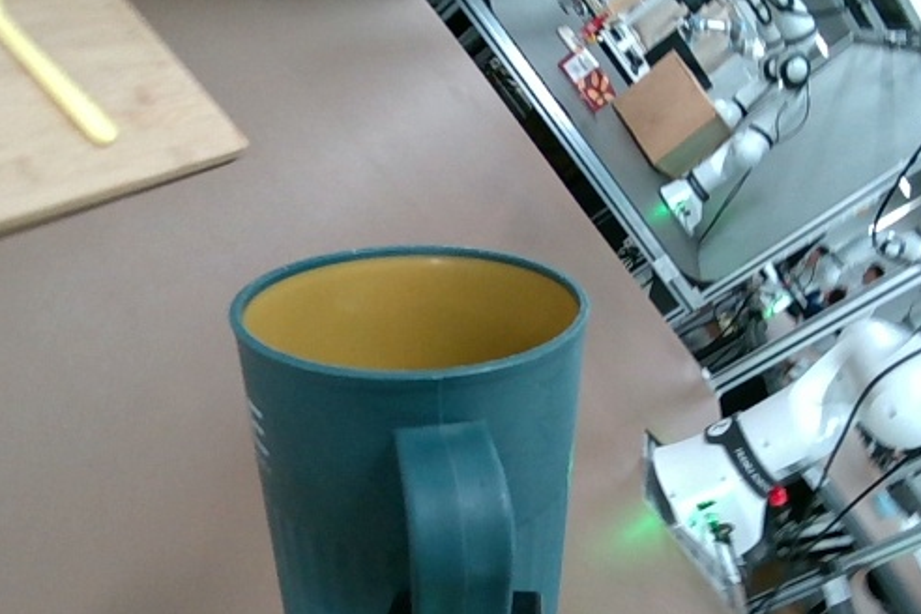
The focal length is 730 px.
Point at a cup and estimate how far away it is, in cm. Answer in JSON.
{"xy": [416, 397], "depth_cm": 13.5}
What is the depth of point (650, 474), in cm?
109.1
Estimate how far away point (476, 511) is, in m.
0.12
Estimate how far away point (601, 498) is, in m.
0.91
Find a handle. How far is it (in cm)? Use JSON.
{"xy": [453, 478], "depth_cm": 12.8}
